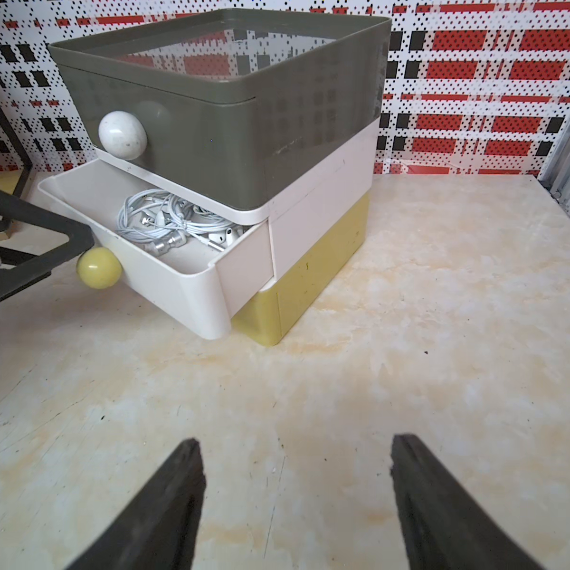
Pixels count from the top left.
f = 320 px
closest between the pulled-out mustard yellow bottom drawer and the yellow ball knob at (97, 264): The yellow ball knob
the white ball knob at (122, 135) / the pulled-out mustard yellow bottom drawer at (268, 315) distance: 16.3 cm
width across the white ball knob at (122, 135): 2.8 cm
